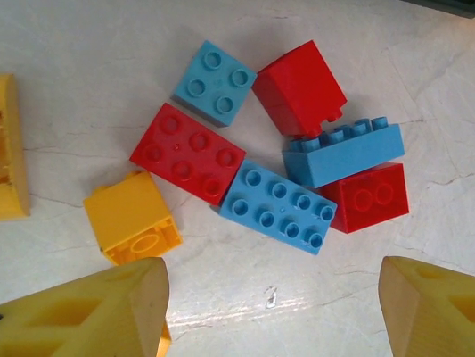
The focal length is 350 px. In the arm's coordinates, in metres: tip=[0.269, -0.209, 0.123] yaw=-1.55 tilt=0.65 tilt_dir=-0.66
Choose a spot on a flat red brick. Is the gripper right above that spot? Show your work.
Flat red brick: at (188, 153)
Spot straight below the gripper: (188, 216)
Offset right in the image ≈ -0.004 m
Offset up in the image ≈ 0.034 m
Image right, in the arm's axes = (cos(yaw), sin(yaw)) = (cos(-1.55), sin(-1.55)) = (0.021, -1.000)
Image up, in the arm's axes = (-sin(yaw), cos(yaw)) = (1.000, 0.021)
Move = offset right · image right + offset up · image up = -0.004 · (0.021, -1.000) + 0.034 · (1.000, 0.021) = (0.034, 0.005) m
Target = tip + move = (0.269, -0.209) + (0.034, 0.005) = (0.303, -0.204) m
Length of the move = √(0.034² + 0.005²) = 0.034 m
Lined up (within 0.02 m)? 0.034 ≥ 0.02, so no
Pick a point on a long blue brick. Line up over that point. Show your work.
Long blue brick: at (277, 207)
Spot straight below the gripper: (188, 216)
Offset right in the image ≈ 0.043 m
Offset up in the image ≈ 0.005 m
Image right, in the arm's axes = (cos(yaw), sin(yaw)) = (cos(-1.55), sin(-1.55)) = (0.021, -1.000)
Image up, in the arm's axes = (-sin(yaw), cos(yaw)) = (1.000, 0.021)
Move = offset right · image right + offset up · image up = 0.043 · (0.021, -1.000) + 0.005 · (1.000, 0.021) = (0.006, -0.043) m
Target = tip + move = (0.269, -0.209) + (0.006, -0.043) = (0.275, -0.252) m
Length of the move = √(0.006² + (-0.043)²) = 0.043 m
Lined up to begin with (within 0.02 m)? 0.043 ≥ 0.02, so no
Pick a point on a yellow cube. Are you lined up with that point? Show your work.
Yellow cube: at (133, 219)
Spot straight below the gripper: (188, 216)
Offset right in the image ≈ -0.029 m
Offset up in the image ≈ 0.006 m
Image right, in the arm's axes = (cos(yaw), sin(yaw)) = (cos(-1.55), sin(-1.55)) = (0.021, -1.000)
Image up, in the arm's axes = (-sin(yaw), cos(yaw)) = (1.000, 0.021)
Move = offset right · image right + offset up · image up = -0.029 · (0.021, -1.000) + 0.006 · (1.000, 0.021) = (0.005, 0.029) m
Target = tip + move = (0.269, -0.209) + (0.005, 0.029) = (0.274, -0.180) m
Length of the move = √(0.005² + 0.029²) = 0.029 m
Lined up (within 0.02 m)? 0.029 ≥ 0.02, so no
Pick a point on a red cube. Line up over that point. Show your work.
Red cube: at (299, 87)
Spot straight below the gripper: (188, 216)
Offset right in the image ≈ 0.049 m
Offset up in the image ≈ 0.067 m
Image right, in the arm's axes = (cos(yaw), sin(yaw)) = (cos(-1.55), sin(-1.55)) = (0.021, -1.000)
Image up, in the arm's axes = (-sin(yaw), cos(yaw)) = (1.000, 0.021)
Move = offset right · image right + offset up · image up = 0.049 · (0.021, -1.000) + 0.067 · (1.000, 0.021) = (0.068, -0.048) m
Target = tip + move = (0.269, -0.209) + (0.068, -0.048) = (0.337, -0.257) m
Length of the move = √(0.068² + (-0.048)²) = 0.083 m
Lined up to begin with (within 0.02 m)? 0.083 ≥ 0.02, so no
